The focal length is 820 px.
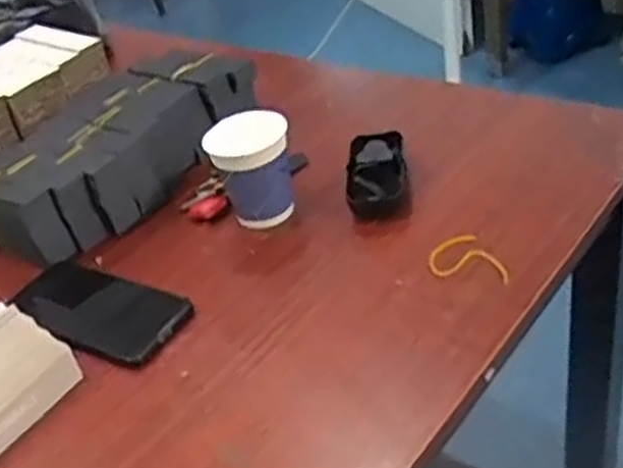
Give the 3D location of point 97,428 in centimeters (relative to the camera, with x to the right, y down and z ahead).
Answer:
(-15.4, 14.0, 59.1)

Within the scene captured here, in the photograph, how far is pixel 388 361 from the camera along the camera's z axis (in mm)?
595

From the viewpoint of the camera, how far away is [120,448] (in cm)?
57.2

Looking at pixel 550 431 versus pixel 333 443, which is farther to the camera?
pixel 550 431

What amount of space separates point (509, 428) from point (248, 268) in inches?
33.07

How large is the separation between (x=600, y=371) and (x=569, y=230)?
0.399 m

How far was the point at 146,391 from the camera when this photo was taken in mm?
611

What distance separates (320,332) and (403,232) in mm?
133

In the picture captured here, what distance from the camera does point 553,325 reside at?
1.273 metres

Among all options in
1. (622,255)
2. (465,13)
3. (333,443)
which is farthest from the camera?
(465,13)

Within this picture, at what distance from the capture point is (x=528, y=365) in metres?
1.330

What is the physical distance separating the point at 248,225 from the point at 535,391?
0.772 meters

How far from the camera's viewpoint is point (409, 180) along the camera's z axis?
29.73 inches

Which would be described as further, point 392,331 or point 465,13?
point 465,13

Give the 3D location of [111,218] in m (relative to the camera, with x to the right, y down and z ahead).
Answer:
(-0.190, -0.014, 0.776)

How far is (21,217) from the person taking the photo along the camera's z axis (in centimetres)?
72.4

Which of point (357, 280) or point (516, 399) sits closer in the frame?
point (357, 280)

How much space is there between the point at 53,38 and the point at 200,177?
275 millimetres

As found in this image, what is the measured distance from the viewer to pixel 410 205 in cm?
73.3

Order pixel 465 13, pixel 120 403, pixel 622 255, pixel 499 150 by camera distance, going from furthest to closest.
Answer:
1. pixel 465 13
2. pixel 622 255
3. pixel 499 150
4. pixel 120 403

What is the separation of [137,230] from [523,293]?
0.375m

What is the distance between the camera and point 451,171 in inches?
29.78

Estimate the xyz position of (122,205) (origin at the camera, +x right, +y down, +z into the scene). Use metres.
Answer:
(-0.180, -0.027, 0.778)
